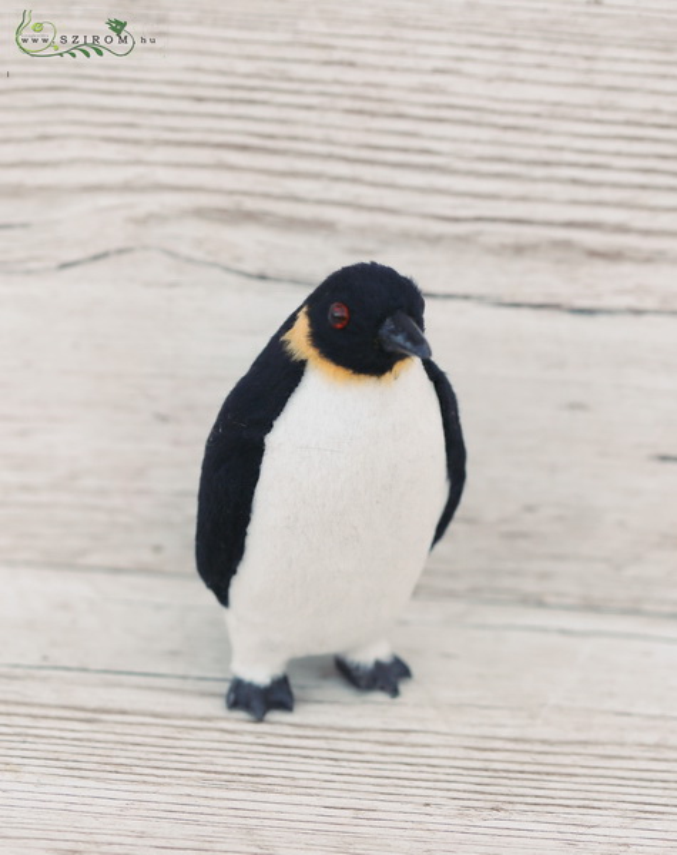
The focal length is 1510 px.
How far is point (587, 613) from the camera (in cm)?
61.8
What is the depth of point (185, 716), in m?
0.521
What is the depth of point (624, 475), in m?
0.609
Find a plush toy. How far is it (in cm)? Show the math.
Location: (329, 489)
Edges: (278, 707), (376, 267)
Size in the image = sqrt((376 - 278)^2 + (707 - 267)^2) = 451 px
Real size ≈ 14.7 cm
Depth = focal length * real size / size in the image = 1510 * 14.7 / 451 = 49.2 cm
